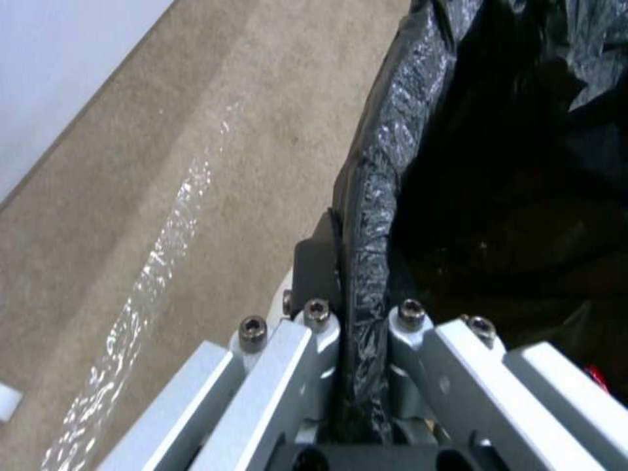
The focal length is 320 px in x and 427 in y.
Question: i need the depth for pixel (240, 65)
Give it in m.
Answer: ~0.715 m.

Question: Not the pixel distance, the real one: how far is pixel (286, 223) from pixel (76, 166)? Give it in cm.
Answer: ~34.9 cm.

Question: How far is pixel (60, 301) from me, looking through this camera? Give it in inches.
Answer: ~16.8 in.

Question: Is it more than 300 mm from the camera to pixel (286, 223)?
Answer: Yes.

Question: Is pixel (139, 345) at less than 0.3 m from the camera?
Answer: No.

